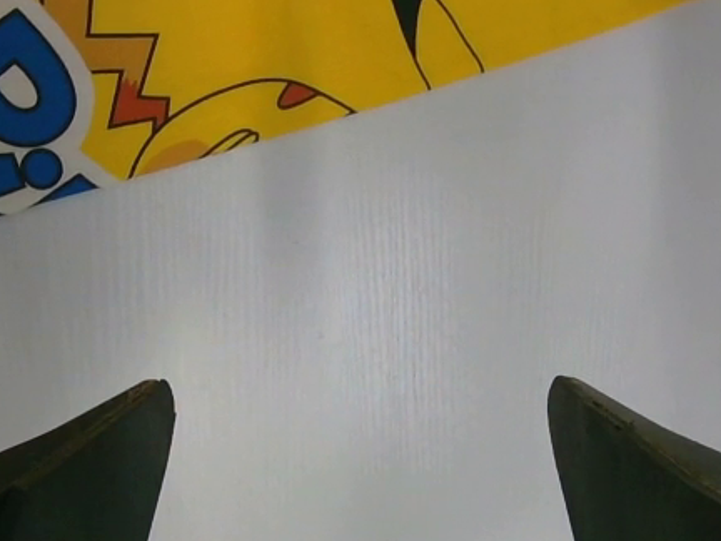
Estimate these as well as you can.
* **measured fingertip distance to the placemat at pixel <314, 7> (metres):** 0.23
